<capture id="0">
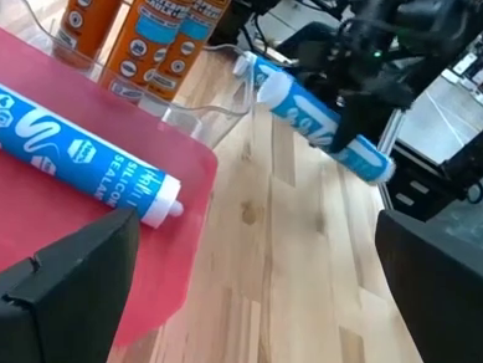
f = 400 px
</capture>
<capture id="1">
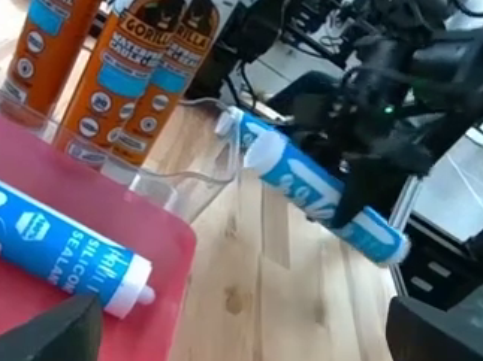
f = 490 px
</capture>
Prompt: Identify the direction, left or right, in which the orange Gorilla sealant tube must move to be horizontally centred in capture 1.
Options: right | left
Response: right

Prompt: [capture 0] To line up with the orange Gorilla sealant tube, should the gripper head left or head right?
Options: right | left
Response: left

